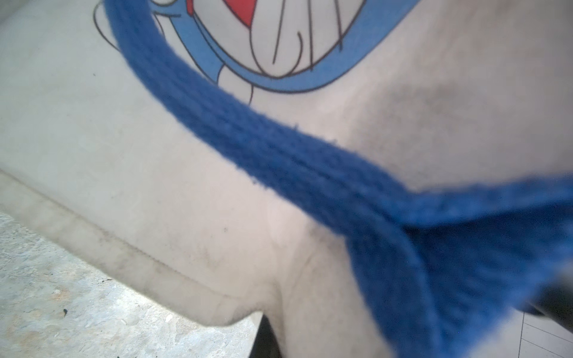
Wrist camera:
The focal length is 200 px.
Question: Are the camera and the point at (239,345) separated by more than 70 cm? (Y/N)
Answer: N

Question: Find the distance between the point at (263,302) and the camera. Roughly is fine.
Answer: Close to 14 cm.

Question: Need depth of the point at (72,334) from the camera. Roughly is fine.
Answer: 21 cm.

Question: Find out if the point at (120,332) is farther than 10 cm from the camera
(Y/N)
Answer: Y

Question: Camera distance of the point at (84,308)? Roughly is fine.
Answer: The depth is 21 cm.

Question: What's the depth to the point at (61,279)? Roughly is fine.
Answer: The depth is 20 cm.

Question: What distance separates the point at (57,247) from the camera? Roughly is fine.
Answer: Maybe 20 cm.

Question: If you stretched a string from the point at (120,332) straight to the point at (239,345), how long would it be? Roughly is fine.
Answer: Somewhere around 15 cm.

